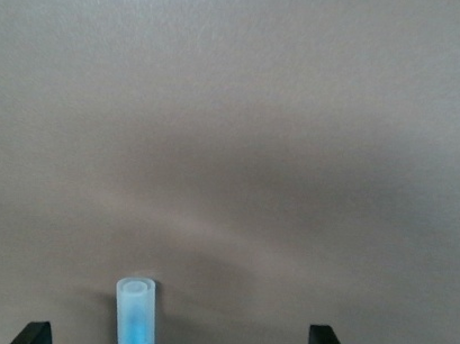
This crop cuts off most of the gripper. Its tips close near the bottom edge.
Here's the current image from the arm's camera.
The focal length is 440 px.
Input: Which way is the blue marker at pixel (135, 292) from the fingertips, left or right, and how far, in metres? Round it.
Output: left 0.02 metres
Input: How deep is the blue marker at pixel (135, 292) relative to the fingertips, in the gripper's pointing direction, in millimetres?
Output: 13 millimetres
